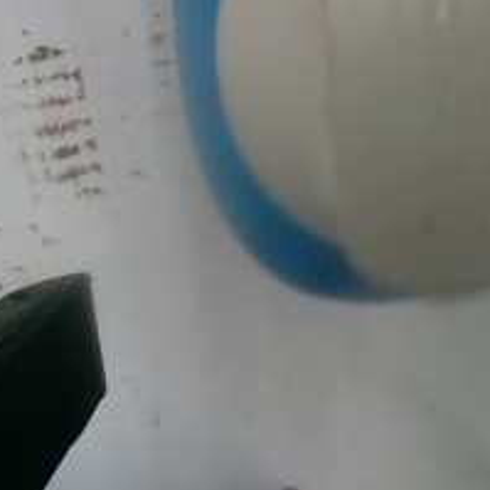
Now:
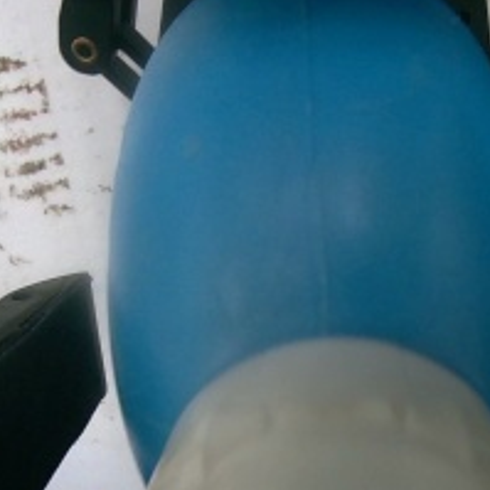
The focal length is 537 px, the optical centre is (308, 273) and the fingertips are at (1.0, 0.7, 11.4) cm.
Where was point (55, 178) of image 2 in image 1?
[88, 162]
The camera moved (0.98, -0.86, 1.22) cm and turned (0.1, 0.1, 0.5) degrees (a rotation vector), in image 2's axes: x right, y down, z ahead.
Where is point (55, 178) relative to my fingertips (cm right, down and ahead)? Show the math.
In image 1: (88, 162)
Lens distortion: small
Corrected for the turn = (88, 162) rotated by (-0.1, -0.1, -0.5) degrees = (86, 165)
Parallax in x = 86 - 55 = 31 px
Pixels from centre = 86 - 308 = -222 px
Depth = (focal length × move right - pixels from centre × move ahead) / parallax = (537 × 0.98 - (-222) × 1.22) / 31 = (526.26 - (-270.84)) / 31 = 797.1 / 31 = 25.7 cm
Right of the camera = (x - centre x) × depth / focal length = (55 - 308) × 25.7 / 537 = -12.1 cm
Down from the camera = (y - centre y) × depth / focal length = (178 - 273) × 25.7 / 537 = -4.5 cm
Offset = (right, down, depth) - fingertips = (-12.1, -4.5, 25.7) - (1.0, 0.7, 11.4) = (-13.1, -5.2, 14.3) cm
Between the fingers? no
